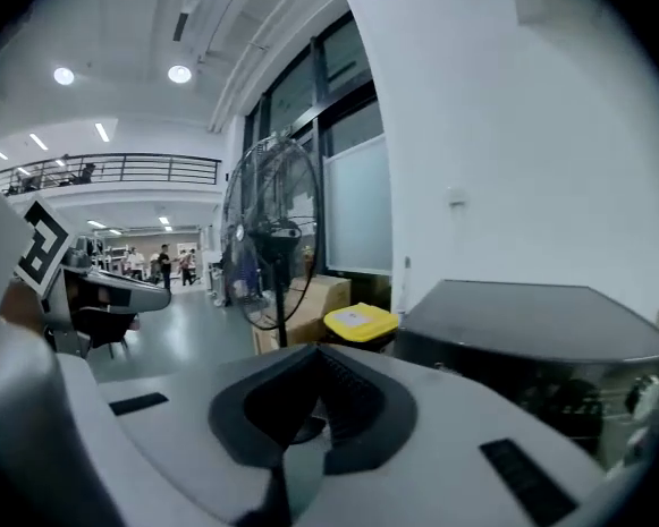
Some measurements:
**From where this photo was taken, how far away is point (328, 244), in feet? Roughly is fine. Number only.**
6

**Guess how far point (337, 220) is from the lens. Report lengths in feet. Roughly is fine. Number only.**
6

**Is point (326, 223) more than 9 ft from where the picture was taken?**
No

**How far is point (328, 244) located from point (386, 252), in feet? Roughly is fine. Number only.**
2

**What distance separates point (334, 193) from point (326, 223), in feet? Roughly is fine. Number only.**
1

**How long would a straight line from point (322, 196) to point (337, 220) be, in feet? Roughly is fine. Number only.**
1

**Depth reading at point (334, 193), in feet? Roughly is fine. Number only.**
6

